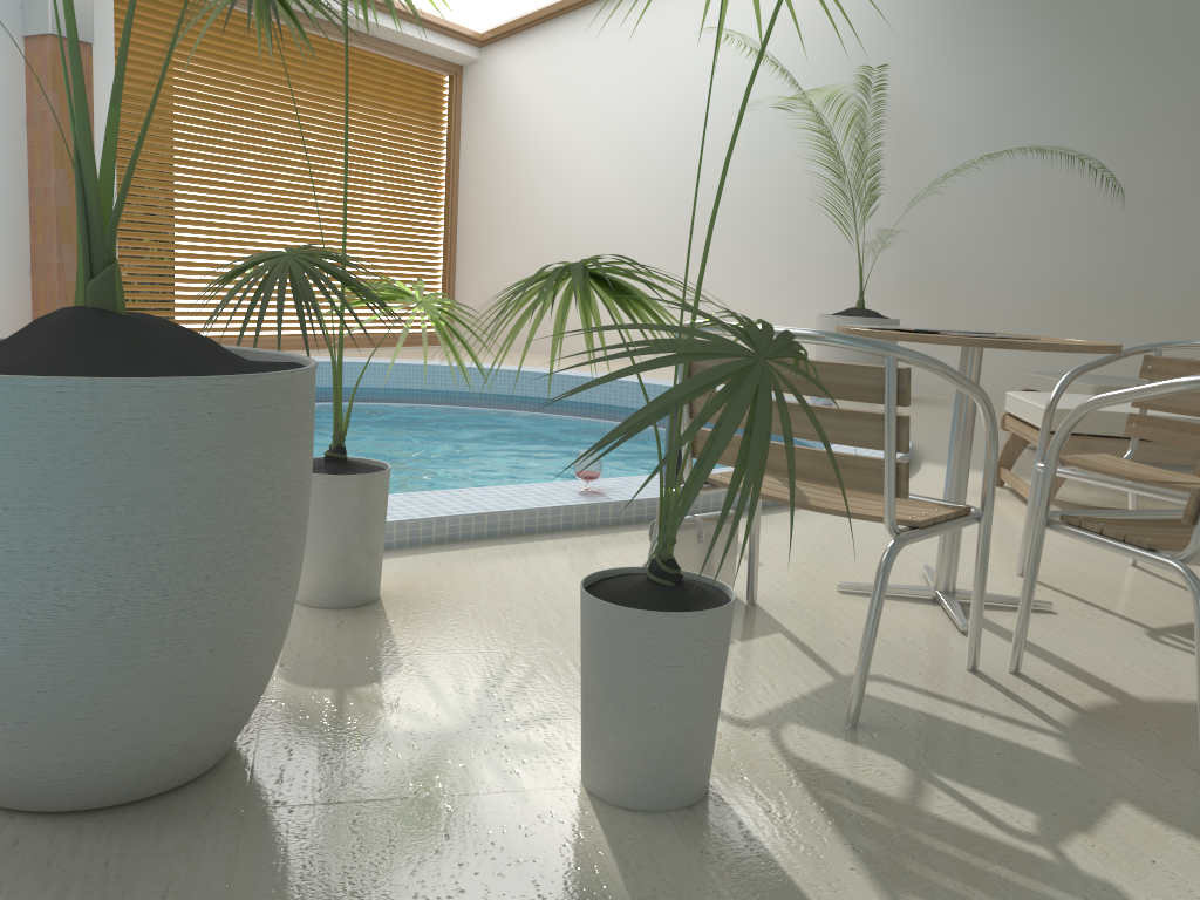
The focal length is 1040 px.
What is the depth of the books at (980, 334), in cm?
261.6
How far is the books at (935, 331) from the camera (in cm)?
266.8
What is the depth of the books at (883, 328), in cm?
272.6
